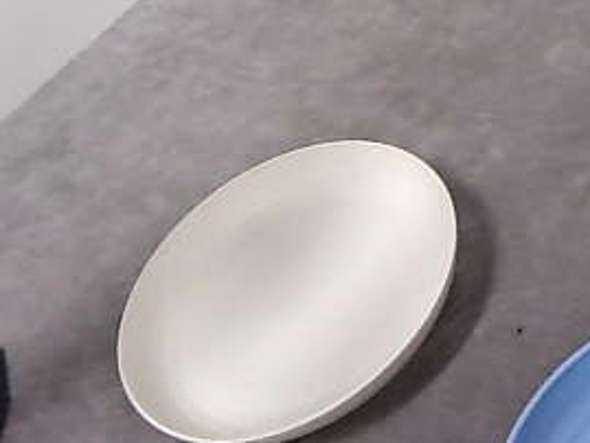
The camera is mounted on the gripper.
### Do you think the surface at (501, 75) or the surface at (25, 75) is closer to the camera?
The surface at (501, 75)

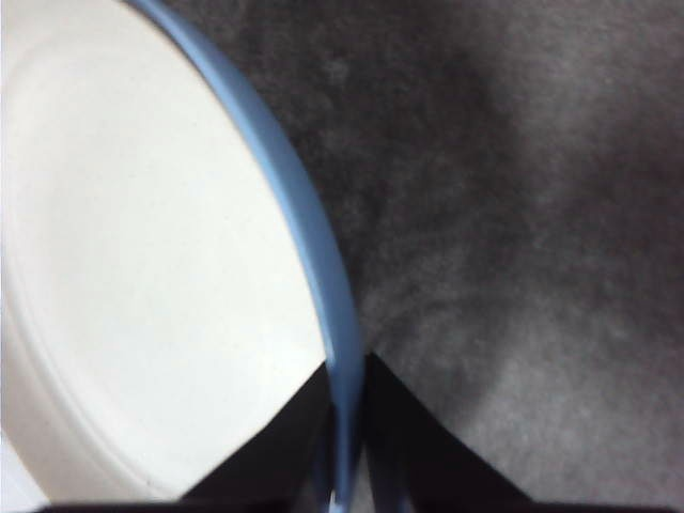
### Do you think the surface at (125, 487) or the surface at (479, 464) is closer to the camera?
The surface at (479, 464)

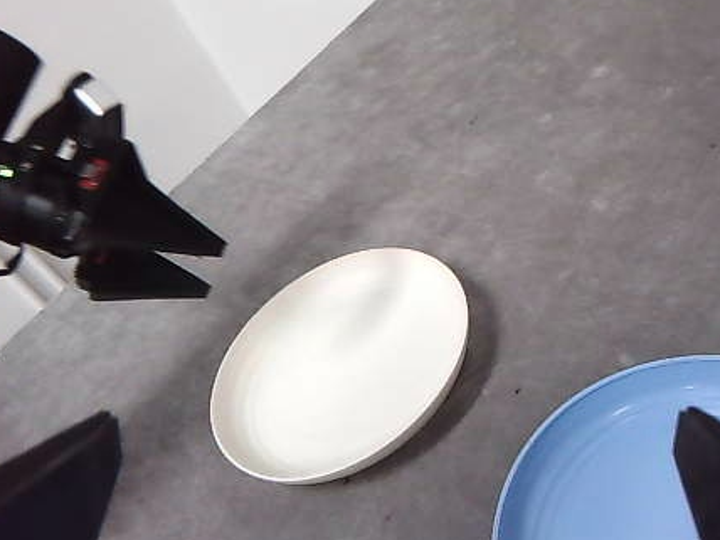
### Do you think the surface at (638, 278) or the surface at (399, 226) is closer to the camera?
The surface at (638, 278)

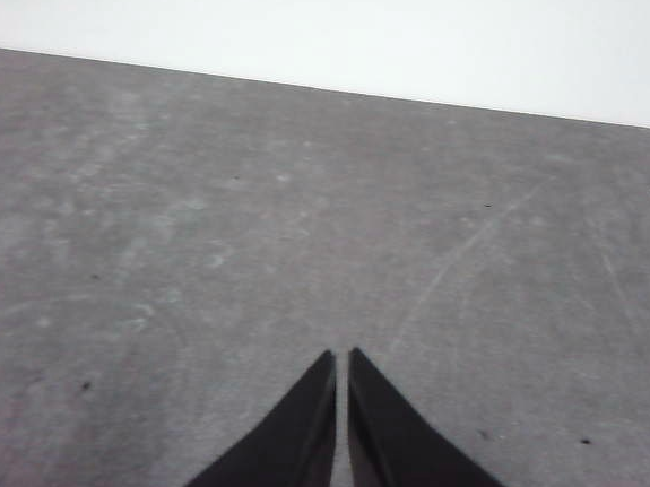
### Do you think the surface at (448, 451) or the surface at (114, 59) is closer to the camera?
The surface at (448, 451)

